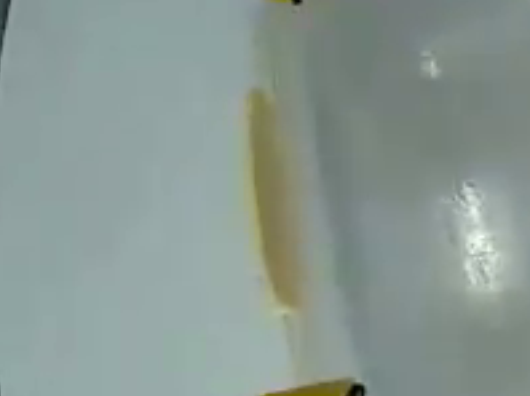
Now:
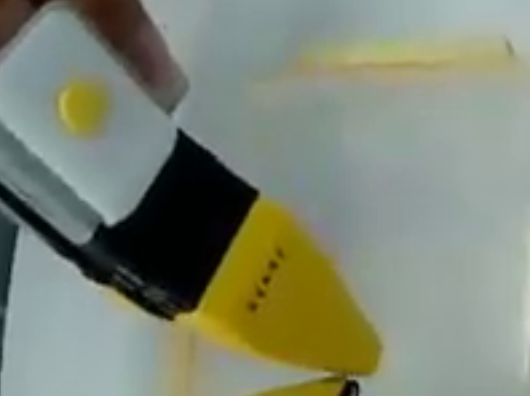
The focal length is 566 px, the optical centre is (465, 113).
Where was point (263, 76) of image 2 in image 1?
[220, 31]
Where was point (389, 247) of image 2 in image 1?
[386, 131]
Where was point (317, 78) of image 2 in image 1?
[274, 19]
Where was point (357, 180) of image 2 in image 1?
[339, 87]
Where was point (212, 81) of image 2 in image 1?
[169, 51]
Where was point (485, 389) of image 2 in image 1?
[511, 220]
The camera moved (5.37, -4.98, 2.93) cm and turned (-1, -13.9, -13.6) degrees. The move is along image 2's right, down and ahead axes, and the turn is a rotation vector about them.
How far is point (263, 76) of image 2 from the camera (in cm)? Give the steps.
Same point in image 1: (220, 31)
Lens distortion: too large to triangulate
Depth ≈ 26.2 cm
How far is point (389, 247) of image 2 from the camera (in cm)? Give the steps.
Same point in image 1: (386, 131)
Lens distortion: small
With the camera's turn undone = (386, 131) rotated by (1, 13.9, 13.6) degrees = (522, 118)
Shift in x = 522 − 389 = 133 px
Pixels from centre = 522 − 465 = 57 px
Depth = (focal length × move right − pixels from centre × move ahead) ÷ shift = (566 × 5.37 − 57 × 2.93) ÷ 133 = (3039.42 − 167.01) ÷ 133 = 2872.41 ÷ 133 = 21.6 cm
